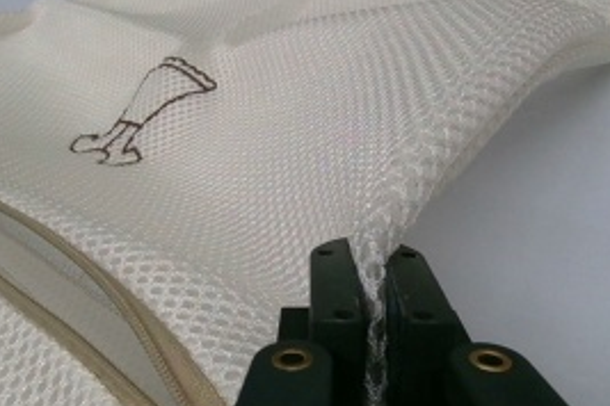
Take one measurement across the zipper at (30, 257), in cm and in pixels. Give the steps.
Real span ~ 2.4 cm
Edge pixels: (1, 291), (52, 232)
Apparent span = sqrt((52 - 1)**2 + (291 - 232)**2) = 78 px
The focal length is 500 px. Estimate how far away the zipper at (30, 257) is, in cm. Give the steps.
Depth = focal length * real span / apparent span = 500 * 2.4 / 78 = 15.4 cm
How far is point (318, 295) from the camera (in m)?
0.09
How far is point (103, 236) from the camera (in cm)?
14.9
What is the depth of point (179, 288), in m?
0.12
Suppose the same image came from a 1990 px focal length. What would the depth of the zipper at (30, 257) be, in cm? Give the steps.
Depth = focal length * real span / apparent span = 1990 * 2.4 / 78 = 61.2 cm
